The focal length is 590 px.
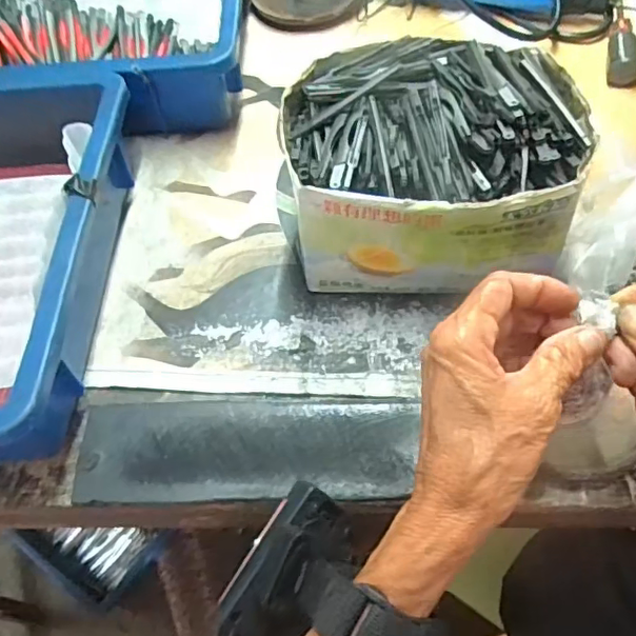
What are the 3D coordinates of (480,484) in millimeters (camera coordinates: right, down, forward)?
(63, 64, 228)

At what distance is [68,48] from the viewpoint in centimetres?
48.7

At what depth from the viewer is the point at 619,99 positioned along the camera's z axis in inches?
19.70

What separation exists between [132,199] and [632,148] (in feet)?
1.292

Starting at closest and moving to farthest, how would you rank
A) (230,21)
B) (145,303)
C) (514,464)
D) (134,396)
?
(514,464) → (134,396) → (145,303) → (230,21)

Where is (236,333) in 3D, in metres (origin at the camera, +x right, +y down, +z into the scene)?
(-0.054, 0.010, 0.394)

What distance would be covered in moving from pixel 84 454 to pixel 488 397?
232mm

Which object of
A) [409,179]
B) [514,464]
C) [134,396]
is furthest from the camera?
[134,396]

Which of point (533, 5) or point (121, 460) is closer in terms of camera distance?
point (121, 460)

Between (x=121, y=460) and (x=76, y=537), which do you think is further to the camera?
(x=76, y=537)

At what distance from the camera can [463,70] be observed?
0.364m

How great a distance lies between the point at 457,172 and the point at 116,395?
0.803ft

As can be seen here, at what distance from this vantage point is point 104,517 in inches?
12.87

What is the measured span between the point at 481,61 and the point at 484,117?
0.205ft

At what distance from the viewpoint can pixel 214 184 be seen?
0.470 meters

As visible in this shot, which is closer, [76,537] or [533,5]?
[533,5]

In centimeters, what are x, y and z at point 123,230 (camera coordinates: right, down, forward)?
(-14.7, -6.7, 44.8)

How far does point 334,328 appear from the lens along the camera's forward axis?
0.391 m

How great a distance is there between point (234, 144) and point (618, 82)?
32.4 cm

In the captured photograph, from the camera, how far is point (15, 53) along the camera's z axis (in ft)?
1.577

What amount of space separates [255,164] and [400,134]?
167 millimetres

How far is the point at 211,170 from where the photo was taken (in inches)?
18.96

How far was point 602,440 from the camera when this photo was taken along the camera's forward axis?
1.073ft
